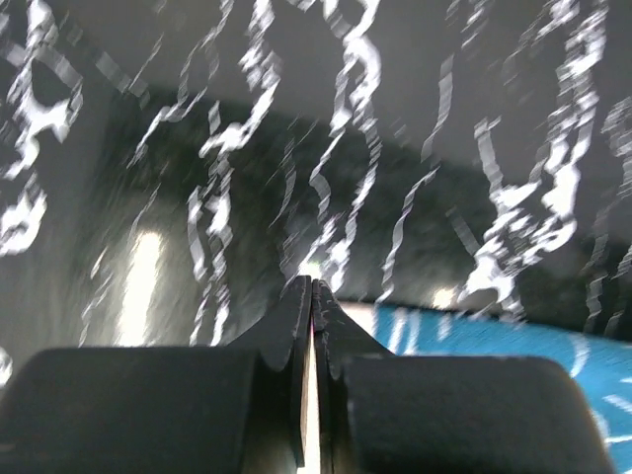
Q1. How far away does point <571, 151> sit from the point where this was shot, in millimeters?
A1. About 225 mm

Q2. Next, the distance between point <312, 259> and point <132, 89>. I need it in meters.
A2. About 0.121 m

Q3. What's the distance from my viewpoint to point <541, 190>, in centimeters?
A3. About 22.5 cm

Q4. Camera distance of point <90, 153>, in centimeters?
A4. About 18.2 cm

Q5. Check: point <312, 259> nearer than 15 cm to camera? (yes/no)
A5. No

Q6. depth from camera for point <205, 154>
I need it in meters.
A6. About 0.191 m

